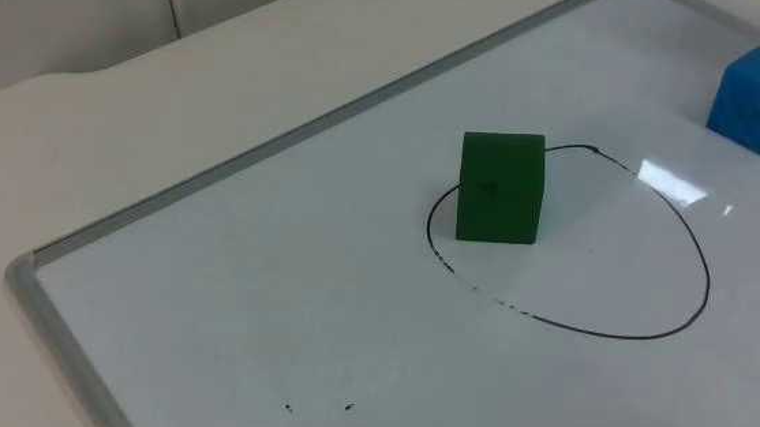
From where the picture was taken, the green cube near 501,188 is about 50.4cm away.
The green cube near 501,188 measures 5.0cm across.
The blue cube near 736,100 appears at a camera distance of 56.8cm.
